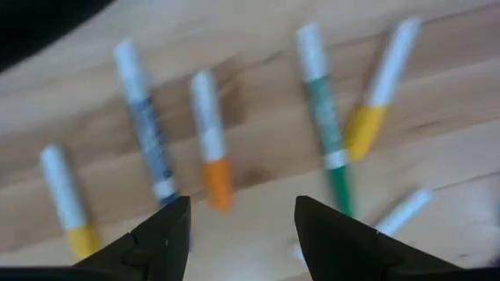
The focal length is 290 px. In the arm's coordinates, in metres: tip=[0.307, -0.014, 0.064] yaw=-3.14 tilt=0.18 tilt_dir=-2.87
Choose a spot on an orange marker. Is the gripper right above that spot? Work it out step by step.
Orange marker: pixel (213, 145)
Where the gripper would land: (217, 160)
Offset right in the image ≈ -0.002 m
Offset up in the image ≈ 0.010 m
Image right, in the arm's axes = (cos(yaw), sin(yaw)) = (cos(-3.14), sin(-3.14)) = (-1.000, -0.002)
Image up, in the arm's axes = (-sin(yaw), cos(yaw)) = (0.002, -1.000)
Move = offset right × image right + offset up × image up = -0.002 × (-1.000, -0.002) + 0.010 × (0.002, -1.000) = (0.002, -0.010) m
Target = tip + move = (0.307, -0.014) + (0.002, -0.010) = (0.309, -0.024) m
Length of the move = √(0.002² + (-0.010)²) = 0.010 m
Lined up (within 0.02 m)? 0.010 < 0.02, so yes
